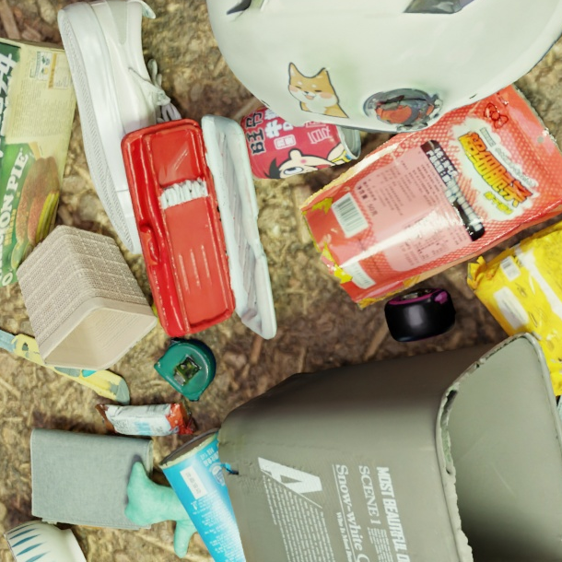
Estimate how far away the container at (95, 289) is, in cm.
81.8
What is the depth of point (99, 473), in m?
0.872
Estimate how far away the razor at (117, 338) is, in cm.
85.4
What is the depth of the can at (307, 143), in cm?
73.5
